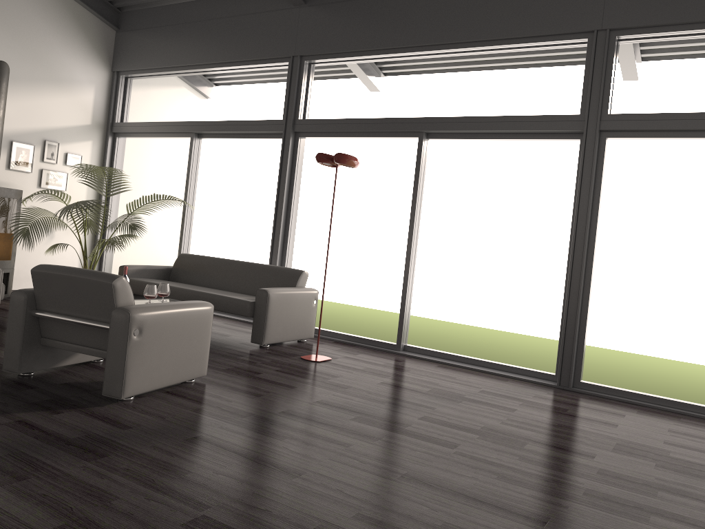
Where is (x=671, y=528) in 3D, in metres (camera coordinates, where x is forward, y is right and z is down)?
(2.55, 1.33, 1.20)

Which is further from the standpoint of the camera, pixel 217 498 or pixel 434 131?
pixel 434 131

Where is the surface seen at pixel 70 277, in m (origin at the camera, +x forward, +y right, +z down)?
(3.58, -1.65, 0.21)

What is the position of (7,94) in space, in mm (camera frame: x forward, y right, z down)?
(6799, -3848, -1628)

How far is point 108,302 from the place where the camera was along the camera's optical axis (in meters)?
3.52

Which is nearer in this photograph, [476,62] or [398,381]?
[398,381]

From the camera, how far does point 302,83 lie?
6861mm

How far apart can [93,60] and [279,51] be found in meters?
3.01

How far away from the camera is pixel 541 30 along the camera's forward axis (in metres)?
5.45

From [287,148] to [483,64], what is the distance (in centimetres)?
274

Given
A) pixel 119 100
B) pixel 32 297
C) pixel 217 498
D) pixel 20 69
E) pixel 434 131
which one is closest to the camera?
pixel 217 498

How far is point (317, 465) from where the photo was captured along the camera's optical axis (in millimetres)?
2820

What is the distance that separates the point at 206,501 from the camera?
2.33 meters

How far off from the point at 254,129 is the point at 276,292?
2.41 metres

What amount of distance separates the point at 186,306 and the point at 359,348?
258 centimetres

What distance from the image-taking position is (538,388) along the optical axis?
5.11m

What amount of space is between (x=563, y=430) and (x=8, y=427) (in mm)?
3144

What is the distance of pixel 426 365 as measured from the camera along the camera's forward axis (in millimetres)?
5587

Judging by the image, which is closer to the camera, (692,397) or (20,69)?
(692,397)

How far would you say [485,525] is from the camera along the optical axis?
7.82ft

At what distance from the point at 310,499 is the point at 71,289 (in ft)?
6.64

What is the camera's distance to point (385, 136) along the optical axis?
6312 mm

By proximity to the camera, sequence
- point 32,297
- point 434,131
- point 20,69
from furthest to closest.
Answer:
1. point 20,69
2. point 434,131
3. point 32,297
